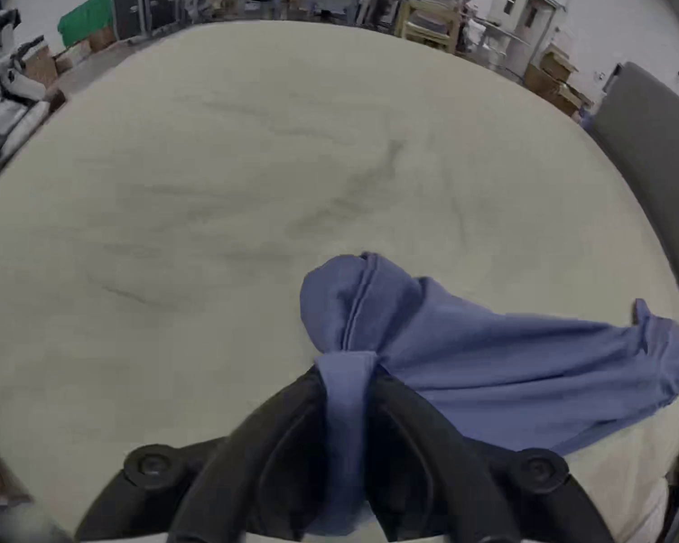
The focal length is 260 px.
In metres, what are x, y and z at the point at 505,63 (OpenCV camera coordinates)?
(3.745, -4.652, 3.671)

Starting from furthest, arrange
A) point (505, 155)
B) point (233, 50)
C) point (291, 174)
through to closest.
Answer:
1. point (233, 50)
2. point (505, 155)
3. point (291, 174)

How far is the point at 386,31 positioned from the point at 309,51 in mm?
3750

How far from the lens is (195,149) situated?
26.3 cm

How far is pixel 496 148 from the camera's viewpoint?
352mm

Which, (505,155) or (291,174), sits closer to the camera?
(291,174)

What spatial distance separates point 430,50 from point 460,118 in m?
0.681

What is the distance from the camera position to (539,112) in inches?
23.23

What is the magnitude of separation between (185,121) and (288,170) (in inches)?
8.10

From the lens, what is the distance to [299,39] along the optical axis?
21.35 inches

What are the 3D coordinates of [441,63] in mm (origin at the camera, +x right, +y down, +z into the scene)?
(330, -675, 608)

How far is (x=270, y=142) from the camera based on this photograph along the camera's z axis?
0.278 meters

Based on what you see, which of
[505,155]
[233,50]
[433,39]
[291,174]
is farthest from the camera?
[433,39]

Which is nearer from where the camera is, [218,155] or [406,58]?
[218,155]

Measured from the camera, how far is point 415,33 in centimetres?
165.6

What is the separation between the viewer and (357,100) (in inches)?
13.85

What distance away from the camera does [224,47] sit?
1.573 feet

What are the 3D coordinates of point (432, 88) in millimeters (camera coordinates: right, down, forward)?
(203, -402, 445)

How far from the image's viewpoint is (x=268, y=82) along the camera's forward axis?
361 millimetres

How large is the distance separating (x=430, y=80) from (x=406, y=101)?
21.2 cm

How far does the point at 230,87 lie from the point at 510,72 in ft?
21.423

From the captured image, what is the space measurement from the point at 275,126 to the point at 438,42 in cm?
274.2
